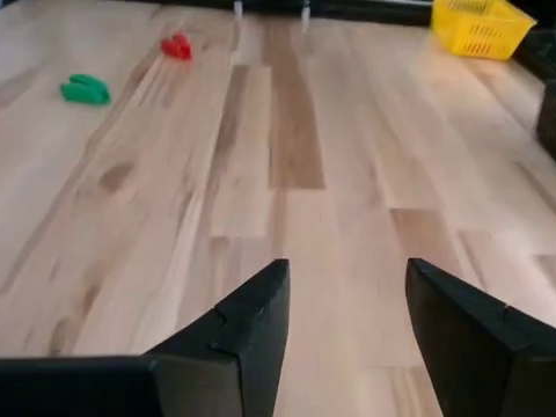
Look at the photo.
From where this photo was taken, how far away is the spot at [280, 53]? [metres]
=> Approximately 0.482 metres.
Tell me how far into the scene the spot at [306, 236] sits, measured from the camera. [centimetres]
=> Depth: 24.5 centimetres.
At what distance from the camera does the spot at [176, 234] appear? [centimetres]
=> 24.3 centimetres, roughly.
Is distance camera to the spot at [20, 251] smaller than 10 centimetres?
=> no
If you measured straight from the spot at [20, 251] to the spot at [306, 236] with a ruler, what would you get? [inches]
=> Approximately 6.5 inches.
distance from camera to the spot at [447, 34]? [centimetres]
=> It's roughly 53.4 centimetres from the lens.
